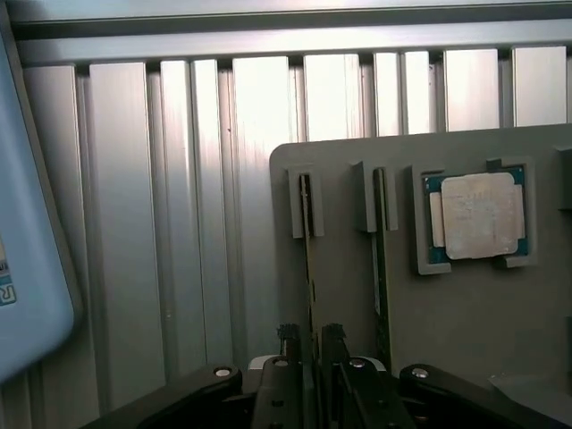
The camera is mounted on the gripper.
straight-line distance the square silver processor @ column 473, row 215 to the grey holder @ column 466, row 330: 67 millimetres
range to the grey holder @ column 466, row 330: 198 millimetres
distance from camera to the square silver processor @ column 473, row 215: 181 millimetres
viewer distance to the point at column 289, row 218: 196 millimetres
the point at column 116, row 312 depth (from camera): 201 millimetres
